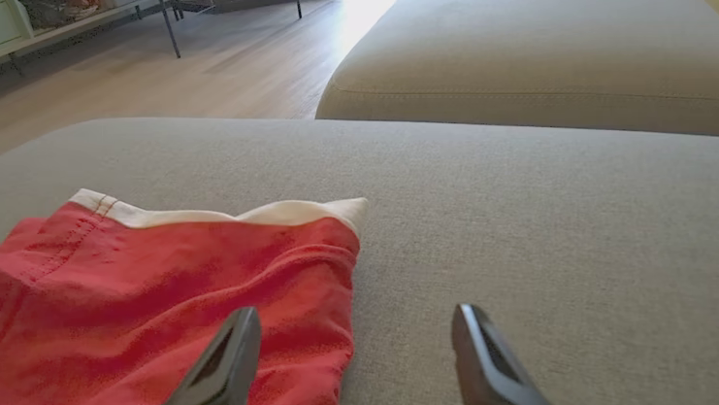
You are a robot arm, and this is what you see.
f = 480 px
1. Report the depth value at the point at (347, 187).
1: 1494 mm 2: 3214 mm 3: 695 mm 4: 323 mm
4
2. Report the depth value at the point at (130, 79).
1: 457 mm 2: 2004 mm 3: 957 mm 4: 218 mm
2
3. Report the depth value at the point at (99, 259).
1: 210 mm 2: 453 mm
1
